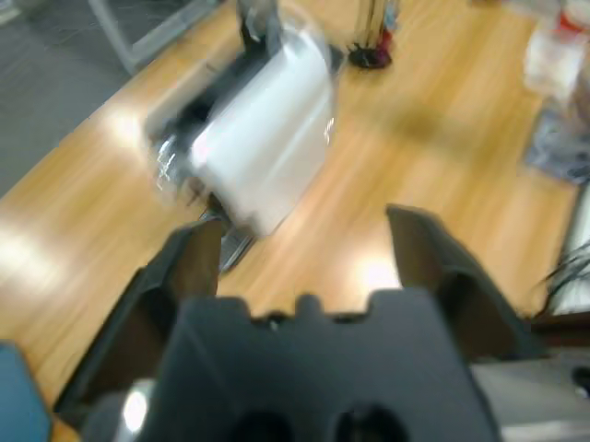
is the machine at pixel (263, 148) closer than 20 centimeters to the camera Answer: no
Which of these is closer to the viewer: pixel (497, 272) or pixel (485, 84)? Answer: It's pixel (497, 272).
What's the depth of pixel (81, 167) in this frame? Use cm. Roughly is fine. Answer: Close to 46 centimeters.
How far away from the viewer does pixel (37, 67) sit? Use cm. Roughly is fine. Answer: About 161 centimeters from the camera.
